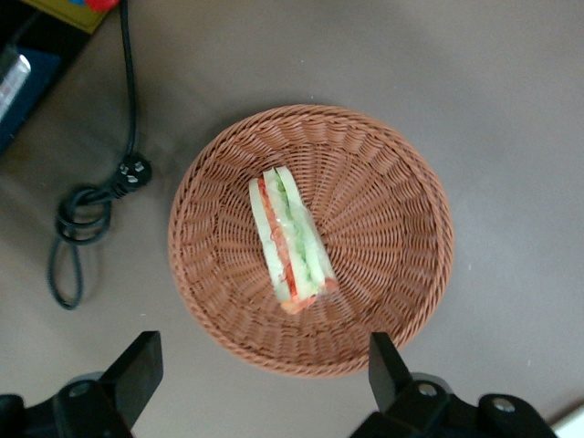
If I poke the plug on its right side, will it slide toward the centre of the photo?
no
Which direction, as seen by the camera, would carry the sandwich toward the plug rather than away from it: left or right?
left
